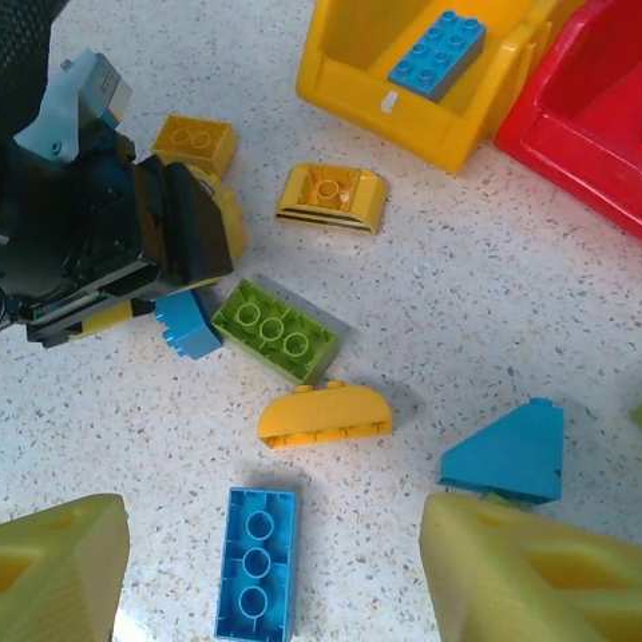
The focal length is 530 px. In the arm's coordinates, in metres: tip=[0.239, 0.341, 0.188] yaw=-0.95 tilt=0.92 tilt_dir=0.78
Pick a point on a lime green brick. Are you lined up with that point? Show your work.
Lime green brick: pixel (274, 328)
Spot straight below the gripper: (347, 554)
Error right in the picture: about -0.030 m
Error up in the picture: about 0.113 m
Picture right, in the arm's axes = (cos(yaw), sin(yaw)) = (cos(-0.95), sin(-0.95)) = (0.582, -0.813)
Picture up, in the arm's axes = (-sin(yaw), cos(yaw)) = (0.813, 0.582)
Move = error right * picture right + error up * picture up = -0.030 * (0.582, -0.813) + 0.113 * (0.813, 0.582) = (0.074, 0.090) m
Target = tip + move = (0.239, 0.341) + (0.074, 0.090) = (0.313, 0.431) m
Distance to move = sqrt(0.074^2 + 0.090^2) = 0.117 m
Lined up (within 0.02 m)? 0.117 >= 0.02, so no
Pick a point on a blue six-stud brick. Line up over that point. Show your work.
Blue six-stud brick: pixel (256, 562)
Spot straight below the gripper: (347, 554)
Error right in the picture: about -0.040 m
Error up in the picture: about -0.005 m
Picture right, in the arm's axes = (cos(yaw), sin(yaw)) = (cos(-0.95), sin(-0.95)) = (0.582, -0.813)
Picture up, in the arm's axes = (-sin(yaw), cos(yaw)) = (0.813, 0.582)
Move = error right * picture right + error up * picture up = -0.040 * (0.582, -0.813) + (-0.005) * (0.813, 0.582) = (-0.027, 0.030) m
Target = tip + move = (0.239, 0.341) + (-0.027, 0.030) = (0.212, 0.371) m
Distance to move = sqrt((-0.027)^2 + 0.030^2) = 0.040 m
Lined up before the move (within 0.02 m)? 0.040 >= 0.02, so no
